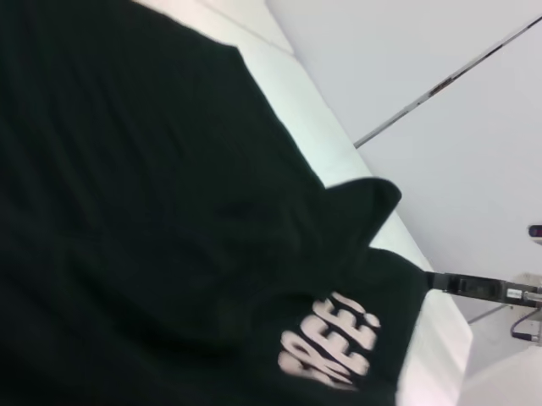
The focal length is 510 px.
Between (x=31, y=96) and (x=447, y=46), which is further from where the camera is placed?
(x=447, y=46)

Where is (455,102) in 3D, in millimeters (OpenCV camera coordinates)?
(315, -172, 863)

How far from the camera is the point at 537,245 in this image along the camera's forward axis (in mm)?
836

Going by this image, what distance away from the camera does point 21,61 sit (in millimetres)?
316

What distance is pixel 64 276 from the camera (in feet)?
0.80

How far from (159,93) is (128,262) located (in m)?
0.20

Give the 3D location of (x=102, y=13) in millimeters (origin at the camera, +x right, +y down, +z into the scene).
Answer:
(-134, -159, 431)

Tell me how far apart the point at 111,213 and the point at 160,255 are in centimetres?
3.8

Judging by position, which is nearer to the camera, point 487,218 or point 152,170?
point 152,170

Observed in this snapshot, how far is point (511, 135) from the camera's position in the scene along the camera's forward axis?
83.4 cm

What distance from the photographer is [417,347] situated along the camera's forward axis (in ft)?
1.93

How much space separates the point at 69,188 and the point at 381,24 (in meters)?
0.75

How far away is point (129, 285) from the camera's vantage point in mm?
271

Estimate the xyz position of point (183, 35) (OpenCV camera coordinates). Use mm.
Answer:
(-85, -177, 538)

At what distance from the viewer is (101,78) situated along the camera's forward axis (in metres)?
0.38

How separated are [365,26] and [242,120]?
0.48 m

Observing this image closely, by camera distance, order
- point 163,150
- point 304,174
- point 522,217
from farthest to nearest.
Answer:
point 522,217 → point 304,174 → point 163,150

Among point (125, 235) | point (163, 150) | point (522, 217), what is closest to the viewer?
point (125, 235)

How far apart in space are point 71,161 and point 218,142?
0.18m

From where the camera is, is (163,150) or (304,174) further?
(304,174)

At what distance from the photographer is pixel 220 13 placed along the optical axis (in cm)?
71.8

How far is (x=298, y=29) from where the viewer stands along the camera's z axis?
95.9 cm

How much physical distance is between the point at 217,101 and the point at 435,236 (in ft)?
1.77
